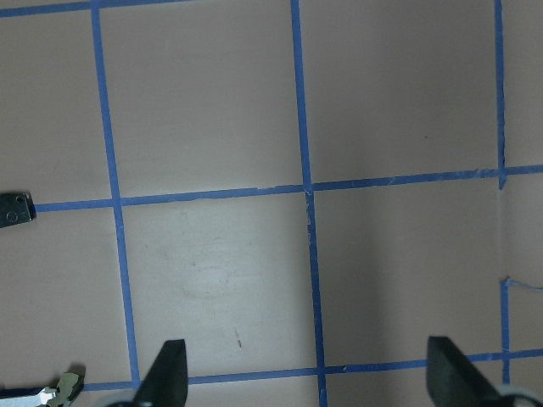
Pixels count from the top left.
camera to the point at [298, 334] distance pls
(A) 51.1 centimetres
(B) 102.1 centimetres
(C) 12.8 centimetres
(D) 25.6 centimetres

A

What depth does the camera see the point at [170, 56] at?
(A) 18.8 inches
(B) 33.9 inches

A

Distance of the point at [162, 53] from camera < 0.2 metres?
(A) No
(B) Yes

A

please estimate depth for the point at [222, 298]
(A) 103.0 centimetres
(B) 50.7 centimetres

B

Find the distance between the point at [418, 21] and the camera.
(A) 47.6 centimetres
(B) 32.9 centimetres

A

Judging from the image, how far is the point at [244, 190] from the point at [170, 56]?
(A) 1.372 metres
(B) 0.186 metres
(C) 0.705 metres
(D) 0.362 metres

B

